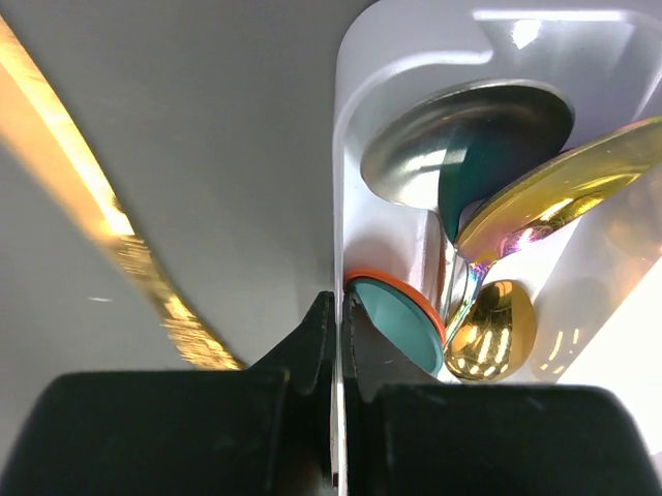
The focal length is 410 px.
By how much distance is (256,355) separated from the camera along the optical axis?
0.192 meters

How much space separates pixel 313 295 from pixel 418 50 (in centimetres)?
9.8

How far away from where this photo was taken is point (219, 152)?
0.370ft

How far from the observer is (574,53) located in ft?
0.303

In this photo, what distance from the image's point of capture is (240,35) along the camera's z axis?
9.2cm

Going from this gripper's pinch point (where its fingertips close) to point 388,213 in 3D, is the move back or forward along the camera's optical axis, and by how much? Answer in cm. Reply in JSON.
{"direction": "back", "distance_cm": 2.3}

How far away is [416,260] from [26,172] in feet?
0.403

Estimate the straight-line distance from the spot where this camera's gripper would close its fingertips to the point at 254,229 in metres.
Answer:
0.041

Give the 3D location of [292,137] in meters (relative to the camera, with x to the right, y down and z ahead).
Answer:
(-0.012, -0.030, 0.110)

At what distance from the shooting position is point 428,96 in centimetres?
9.9

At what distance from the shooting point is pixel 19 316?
165 millimetres

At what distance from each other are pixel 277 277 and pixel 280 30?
3.40 inches

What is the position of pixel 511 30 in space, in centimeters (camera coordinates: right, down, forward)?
(3.9, -4.9, 8.9)

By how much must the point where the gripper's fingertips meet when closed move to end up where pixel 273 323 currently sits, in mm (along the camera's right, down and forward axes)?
(-28, 13, 24)

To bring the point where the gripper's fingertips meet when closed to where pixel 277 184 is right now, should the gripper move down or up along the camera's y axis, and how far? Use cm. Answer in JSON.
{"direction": "up", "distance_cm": 3.8}

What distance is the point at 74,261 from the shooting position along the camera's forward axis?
144mm

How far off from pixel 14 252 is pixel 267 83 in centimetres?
11.2

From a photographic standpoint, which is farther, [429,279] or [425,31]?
[429,279]

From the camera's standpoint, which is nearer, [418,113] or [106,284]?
[418,113]

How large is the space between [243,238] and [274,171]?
1.21 inches

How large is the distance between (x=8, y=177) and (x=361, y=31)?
109 mm

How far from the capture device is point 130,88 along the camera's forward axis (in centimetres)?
10.0

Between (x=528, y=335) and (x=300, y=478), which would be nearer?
(x=300, y=478)

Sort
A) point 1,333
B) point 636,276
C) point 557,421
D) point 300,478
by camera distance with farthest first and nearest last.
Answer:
point 1,333
point 636,276
point 300,478
point 557,421

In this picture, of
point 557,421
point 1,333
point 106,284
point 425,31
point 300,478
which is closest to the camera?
point 557,421

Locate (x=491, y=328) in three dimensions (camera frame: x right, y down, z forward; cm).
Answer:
(5.8, 3.0, 15.0)

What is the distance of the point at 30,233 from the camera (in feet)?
0.436
